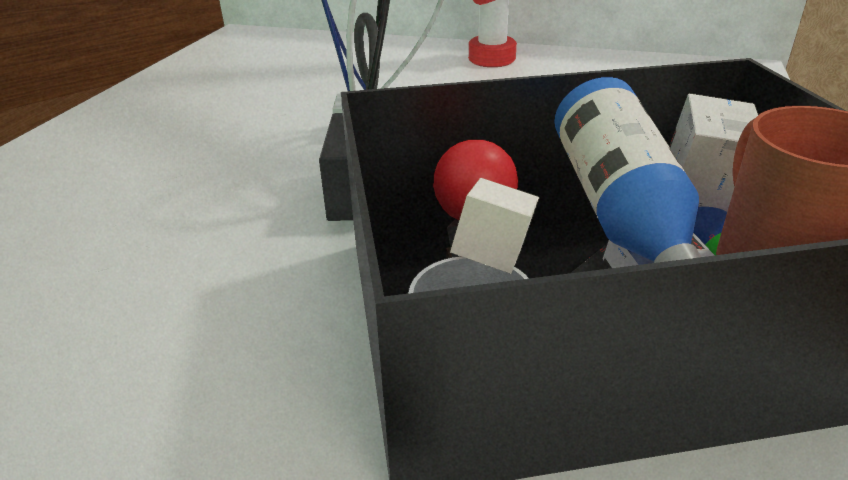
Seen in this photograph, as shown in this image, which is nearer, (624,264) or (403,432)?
(403,432)

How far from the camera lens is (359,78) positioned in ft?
2.767

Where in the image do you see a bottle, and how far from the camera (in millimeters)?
(628, 171), 450 millimeters

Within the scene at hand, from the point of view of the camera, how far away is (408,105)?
0.586 meters

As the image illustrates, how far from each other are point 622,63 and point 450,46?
318 millimetres

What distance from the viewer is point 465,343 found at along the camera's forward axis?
35.5cm

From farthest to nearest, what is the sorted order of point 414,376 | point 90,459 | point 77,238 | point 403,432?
point 77,238 → point 90,459 → point 403,432 → point 414,376

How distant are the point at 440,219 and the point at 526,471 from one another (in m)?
0.295

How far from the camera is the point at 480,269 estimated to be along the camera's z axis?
1.532 ft

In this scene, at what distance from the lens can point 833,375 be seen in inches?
16.93

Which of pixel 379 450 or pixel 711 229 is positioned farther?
pixel 711 229

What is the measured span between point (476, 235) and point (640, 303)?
122 millimetres

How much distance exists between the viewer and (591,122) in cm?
49.3

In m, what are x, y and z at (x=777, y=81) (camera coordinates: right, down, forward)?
(0.323, -0.145, 0.583)

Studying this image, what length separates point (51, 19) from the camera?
275.8 cm

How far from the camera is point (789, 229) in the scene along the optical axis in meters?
0.417

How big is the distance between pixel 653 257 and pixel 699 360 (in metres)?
0.077

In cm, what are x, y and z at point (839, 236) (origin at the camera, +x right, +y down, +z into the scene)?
(26.7, -0.2, 41.0)

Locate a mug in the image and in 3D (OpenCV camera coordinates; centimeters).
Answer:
(789,182), at (23.2, -3.6, 40.4)
